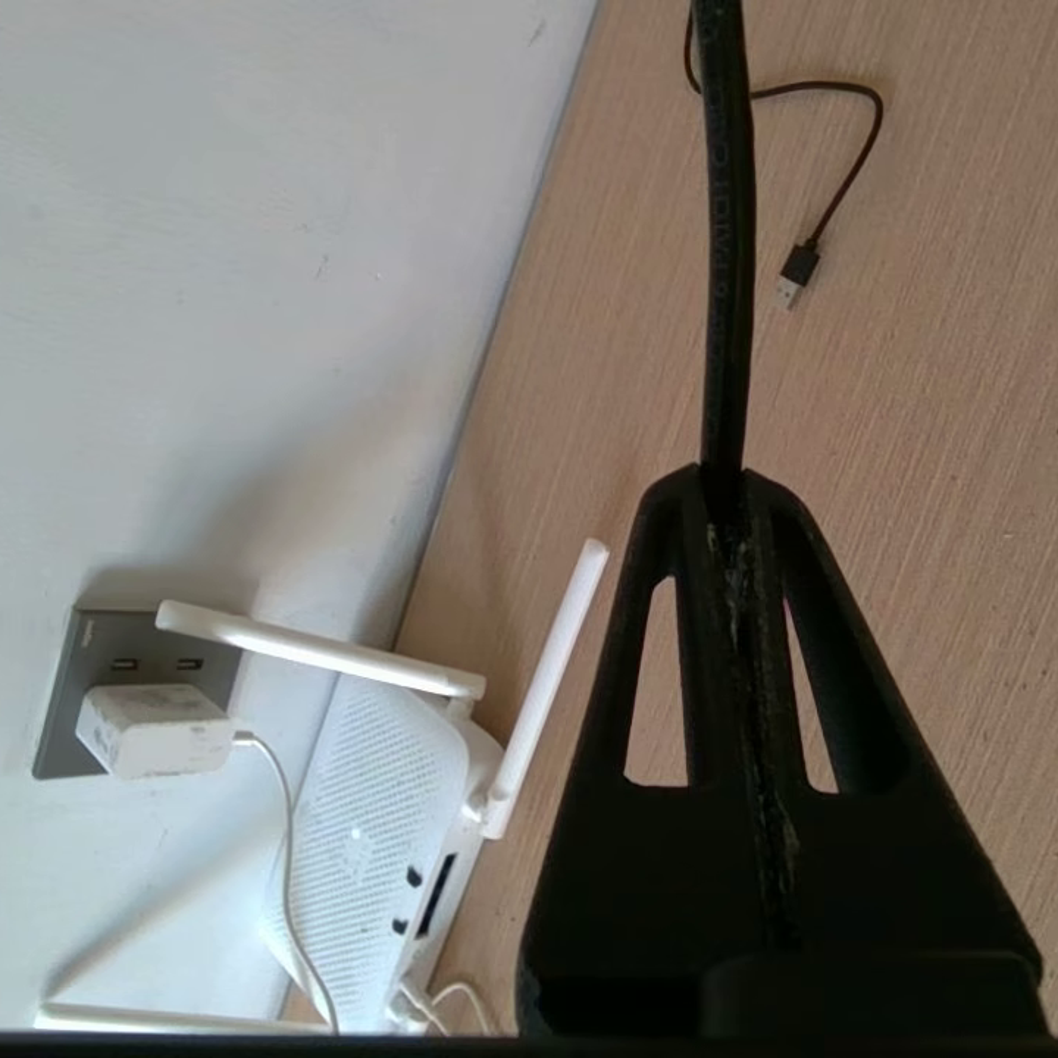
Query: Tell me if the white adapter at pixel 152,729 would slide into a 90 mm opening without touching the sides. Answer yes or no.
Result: Yes.
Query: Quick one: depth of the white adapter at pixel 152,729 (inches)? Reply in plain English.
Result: Along the camera's viewing axis, the white adapter at pixel 152,729 is 17.0 in out.
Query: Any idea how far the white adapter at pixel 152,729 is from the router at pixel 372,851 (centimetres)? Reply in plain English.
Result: A straight line from the white adapter at pixel 152,729 to the router at pixel 372,851 would be 13.5 cm long.
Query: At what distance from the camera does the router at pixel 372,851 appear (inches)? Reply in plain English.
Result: From where the picture was taken, the router at pixel 372,851 is about 20.0 in away.
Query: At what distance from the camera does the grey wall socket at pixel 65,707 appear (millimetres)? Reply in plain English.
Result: The camera sees the grey wall socket at pixel 65,707 at a depth of 439 mm.
